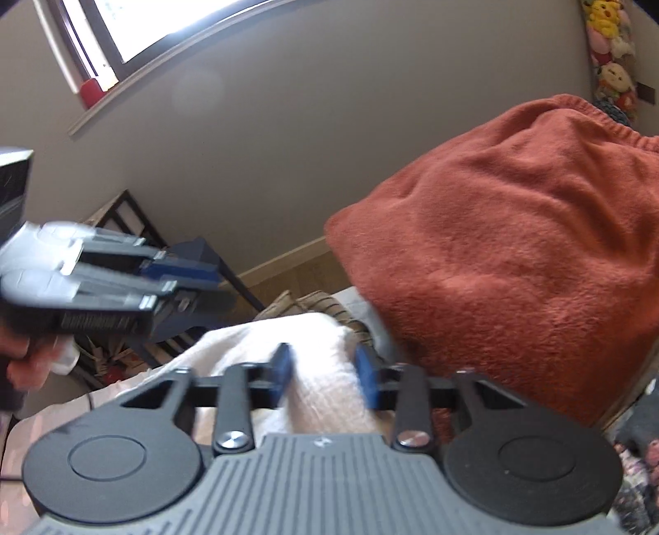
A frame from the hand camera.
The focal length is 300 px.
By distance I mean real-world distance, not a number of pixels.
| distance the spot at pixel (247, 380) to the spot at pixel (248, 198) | 100.3cm |
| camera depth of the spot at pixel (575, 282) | 11.5cm |
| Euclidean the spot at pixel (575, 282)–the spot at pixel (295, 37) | 94.5cm |
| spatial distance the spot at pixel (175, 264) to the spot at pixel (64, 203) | 113.5cm |
